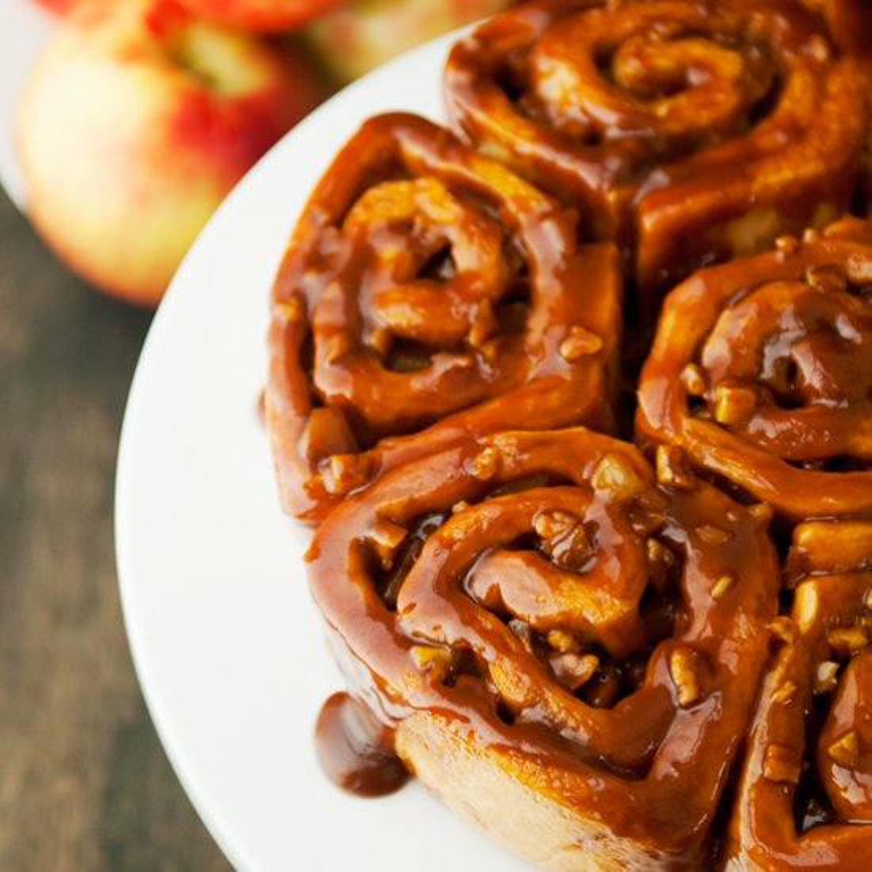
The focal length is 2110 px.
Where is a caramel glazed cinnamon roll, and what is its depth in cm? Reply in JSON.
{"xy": [428, 314], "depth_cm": 40.8}
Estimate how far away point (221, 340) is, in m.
0.468
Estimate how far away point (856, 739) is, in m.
0.356
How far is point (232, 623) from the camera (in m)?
0.424
